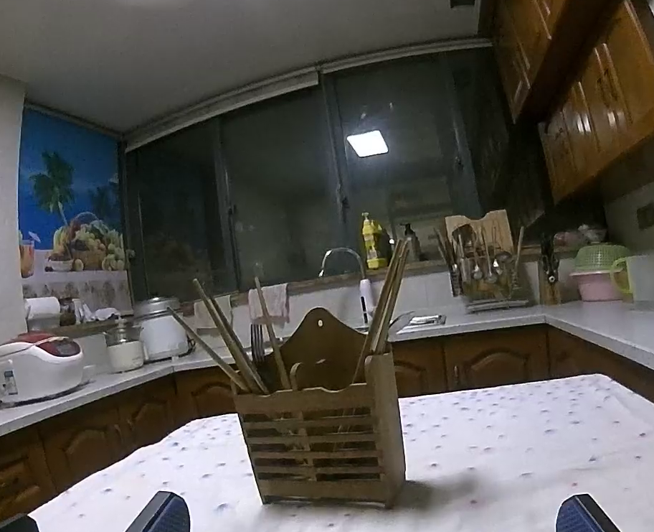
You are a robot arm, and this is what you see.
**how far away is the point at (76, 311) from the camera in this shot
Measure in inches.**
about 74.8 in

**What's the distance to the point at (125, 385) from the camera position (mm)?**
about 1376 mm

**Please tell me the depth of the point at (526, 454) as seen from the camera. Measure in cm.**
about 39.2 cm

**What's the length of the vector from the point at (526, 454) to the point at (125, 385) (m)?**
about 1.353 m

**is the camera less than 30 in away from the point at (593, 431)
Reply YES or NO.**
YES

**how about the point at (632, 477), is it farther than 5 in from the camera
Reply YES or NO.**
YES

